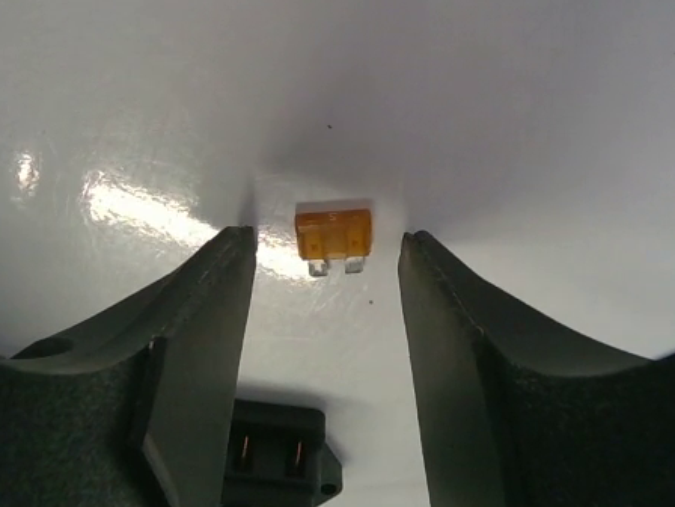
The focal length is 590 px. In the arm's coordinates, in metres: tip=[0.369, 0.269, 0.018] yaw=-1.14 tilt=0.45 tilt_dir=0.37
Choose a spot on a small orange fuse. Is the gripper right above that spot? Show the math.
Small orange fuse: at (327, 234)
Spot straight below the gripper: (314, 241)
Gap right in the image ≈ 0.003 m
Gap up in the image ≈ 0.003 m
Image right, in the arm's axes = (cos(yaw), sin(yaw)) = (cos(-1.14), sin(-1.14)) = (0.418, -0.909)
Image up, in the arm's axes = (-sin(yaw), cos(yaw)) = (0.909, 0.418)
Move = gap right × image right + gap up × image up = 0.003 × (0.418, -0.909) + 0.003 × (0.909, 0.418) = (0.004, -0.001) m
New position = tip + move = (0.369, 0.269) + (0.004, -0.001) = (0.373, 0.268) m
Length of the move = √(0.004² + (-0.001)²) = 0.004 m
Lined up (within 0.02 m)? 0.004 < 0.02, so yes
